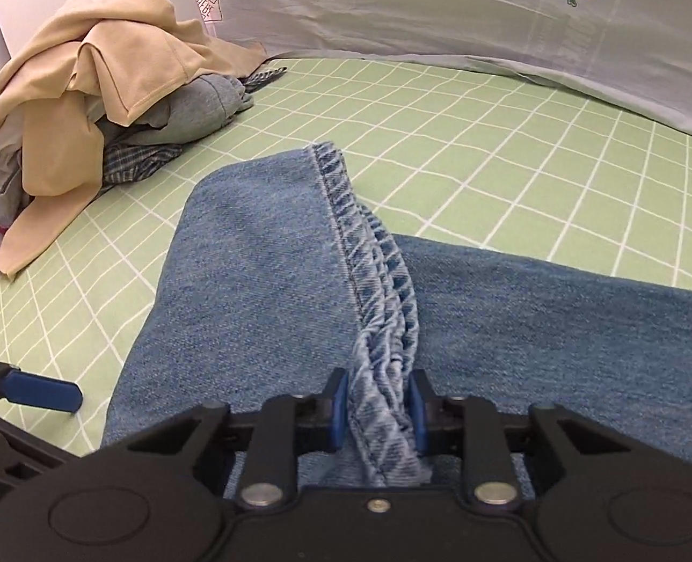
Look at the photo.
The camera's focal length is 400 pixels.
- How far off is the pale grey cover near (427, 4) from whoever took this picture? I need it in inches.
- 15 in
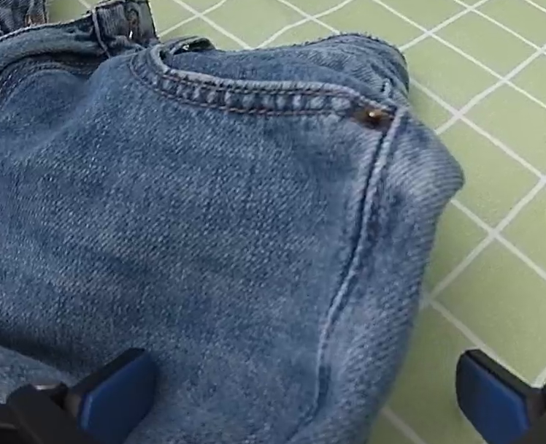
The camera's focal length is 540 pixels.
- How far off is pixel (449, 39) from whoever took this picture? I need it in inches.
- 10 in
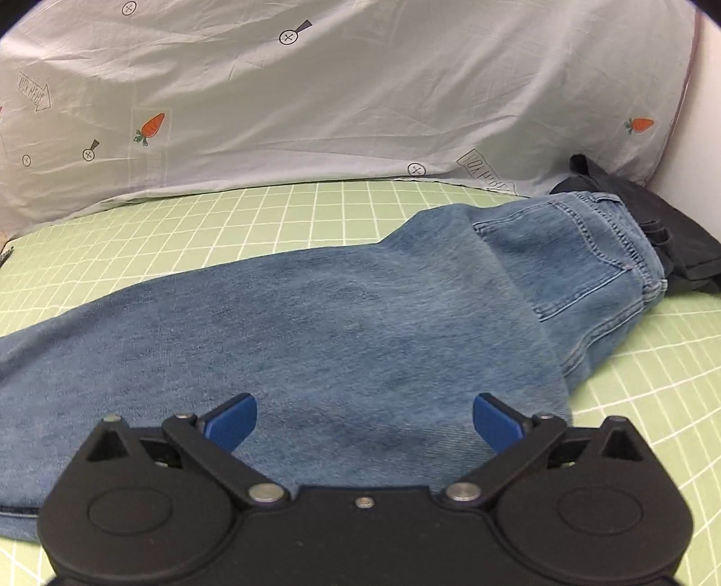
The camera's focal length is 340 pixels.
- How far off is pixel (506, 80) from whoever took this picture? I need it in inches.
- 15 in
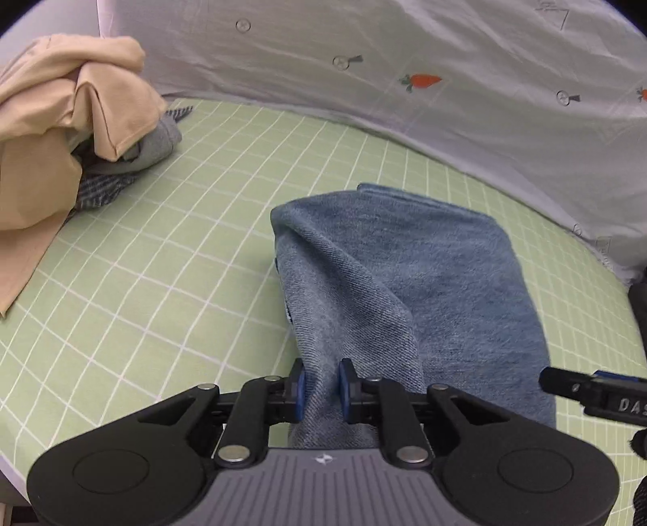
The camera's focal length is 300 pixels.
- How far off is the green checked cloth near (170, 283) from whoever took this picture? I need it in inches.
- 10 in
